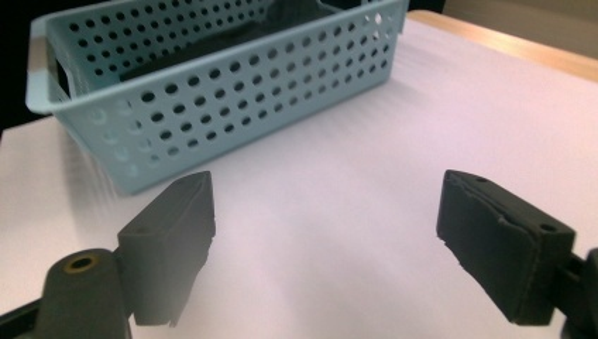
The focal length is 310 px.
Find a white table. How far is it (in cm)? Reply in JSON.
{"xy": [339, 212], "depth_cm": 20.5}
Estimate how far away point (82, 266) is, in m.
0.064
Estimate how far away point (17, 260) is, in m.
0.198
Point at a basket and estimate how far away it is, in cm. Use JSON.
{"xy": [212, 91], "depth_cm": 21.1}
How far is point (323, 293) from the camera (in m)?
0.168
